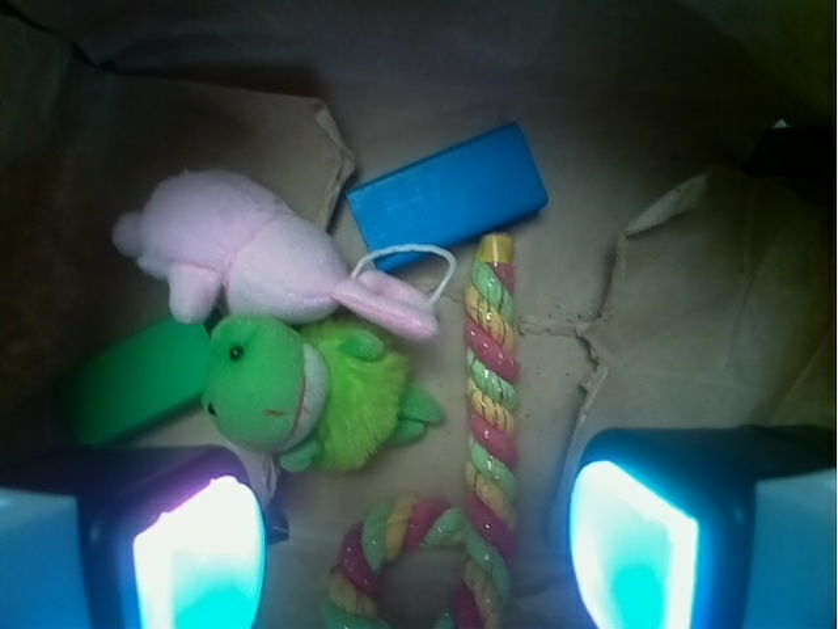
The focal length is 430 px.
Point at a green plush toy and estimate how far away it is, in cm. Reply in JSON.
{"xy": [309, 393], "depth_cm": 12.6}
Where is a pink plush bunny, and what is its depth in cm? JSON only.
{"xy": [255, 261], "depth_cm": 12.8}
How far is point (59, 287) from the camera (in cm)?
16.6
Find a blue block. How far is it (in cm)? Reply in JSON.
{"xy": [445, 197], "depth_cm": 15.5}
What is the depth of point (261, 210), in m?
0.134
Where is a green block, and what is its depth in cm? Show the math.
Position in the image: (131, 388)
Endpoints: (120, 342), (160, 421)
Size in pixels = √((160 − 120)² + (421 − 342)²) = 89 px
Actual size ≈ 3.3 cm
Distance = focal length × actual size ÷ size in pixels = 430 × 3.3 ÷ 89 = 15.9 cm
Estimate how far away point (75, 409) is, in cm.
15.9
